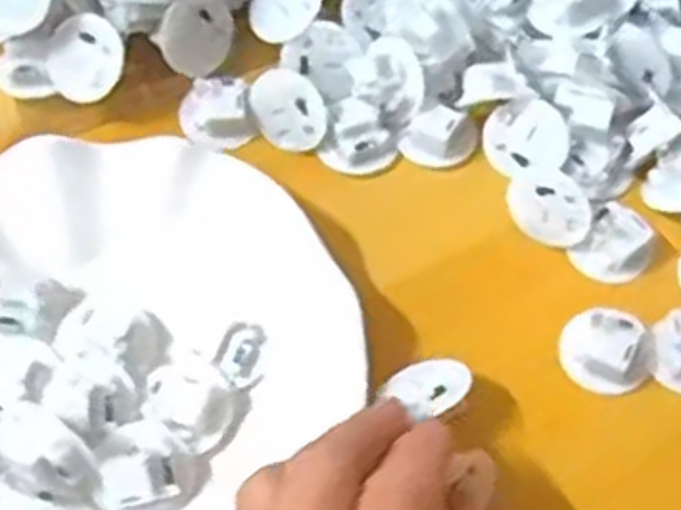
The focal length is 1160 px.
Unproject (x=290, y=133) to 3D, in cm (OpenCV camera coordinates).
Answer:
(-1.9, -4.7, 45.0)

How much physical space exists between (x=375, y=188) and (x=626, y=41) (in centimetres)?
10.9

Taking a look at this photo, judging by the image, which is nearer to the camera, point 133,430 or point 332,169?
point 133,430

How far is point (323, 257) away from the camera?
1.345 feet

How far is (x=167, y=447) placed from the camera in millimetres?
377

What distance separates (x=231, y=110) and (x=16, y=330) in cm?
11.8

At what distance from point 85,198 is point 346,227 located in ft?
0.317

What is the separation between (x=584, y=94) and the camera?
0.430 meters

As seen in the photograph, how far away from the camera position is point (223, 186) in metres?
0.426

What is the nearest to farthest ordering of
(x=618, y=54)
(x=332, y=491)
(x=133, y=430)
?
(x=332, y=491) → (x=133, y=430) → (x=618, y=54)

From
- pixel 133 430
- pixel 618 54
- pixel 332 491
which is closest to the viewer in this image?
pixel 332 491

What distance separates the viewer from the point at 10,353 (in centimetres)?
39.5

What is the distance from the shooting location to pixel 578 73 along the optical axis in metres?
0.427

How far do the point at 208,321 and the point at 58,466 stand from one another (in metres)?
0.078

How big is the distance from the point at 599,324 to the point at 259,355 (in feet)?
0.387

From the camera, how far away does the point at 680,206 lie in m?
0.434

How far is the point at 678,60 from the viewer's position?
43.7 centimetres

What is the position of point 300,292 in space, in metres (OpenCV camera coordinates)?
(-0.014, 0.013, 0.408)

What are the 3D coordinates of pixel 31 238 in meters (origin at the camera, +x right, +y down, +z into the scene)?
(-0.112, -0.006, 0.424)

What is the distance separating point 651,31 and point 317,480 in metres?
0.233

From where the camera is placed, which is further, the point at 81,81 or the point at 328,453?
the point at 81,81

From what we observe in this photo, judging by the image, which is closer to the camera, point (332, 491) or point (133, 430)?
point (332, 491)

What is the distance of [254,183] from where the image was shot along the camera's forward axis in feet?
1.389
